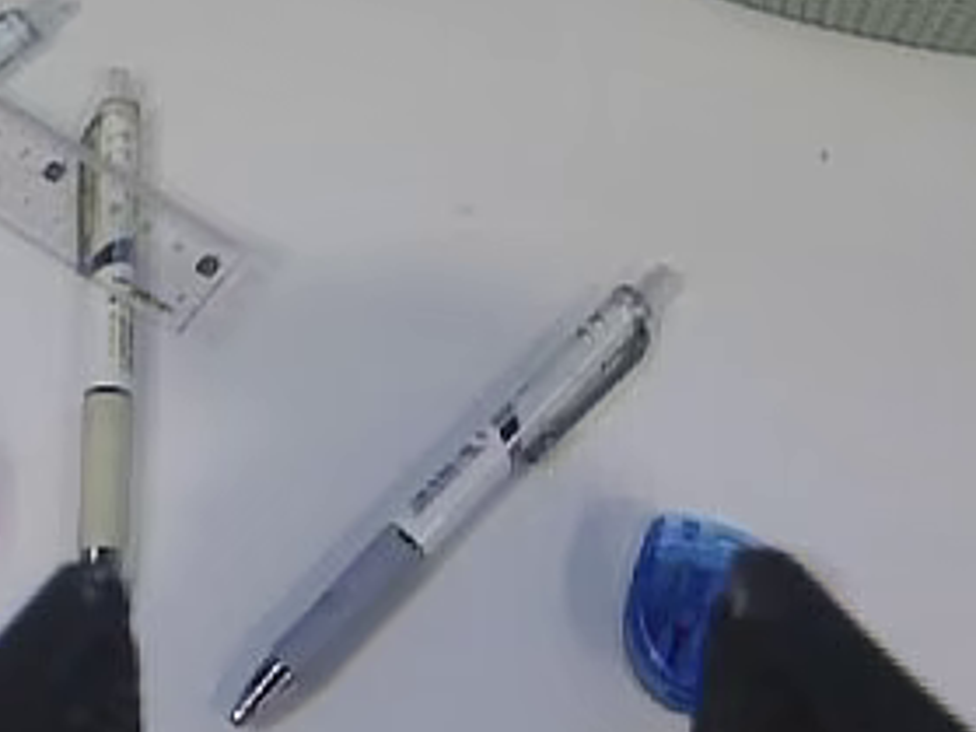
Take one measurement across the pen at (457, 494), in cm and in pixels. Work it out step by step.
Actual span ≈ 15.1 cm
Opposite edges: (232, 723), (670, 279)
Span in the image = √((670 - 232)² + (723 - 279)²) = 624 px
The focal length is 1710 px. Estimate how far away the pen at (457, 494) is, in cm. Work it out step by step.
Distance = focal length · actual span / span in the image = 1710 · 15.1 / 624 = 41.4 cm
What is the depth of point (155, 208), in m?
0.44
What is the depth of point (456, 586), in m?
0.40
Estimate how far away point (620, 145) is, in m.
0.45
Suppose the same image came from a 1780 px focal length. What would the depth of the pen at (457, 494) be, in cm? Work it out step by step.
Distance = focal length · actual span / span in the image = 1780 · 15.1 / 624 = 43.1 cm
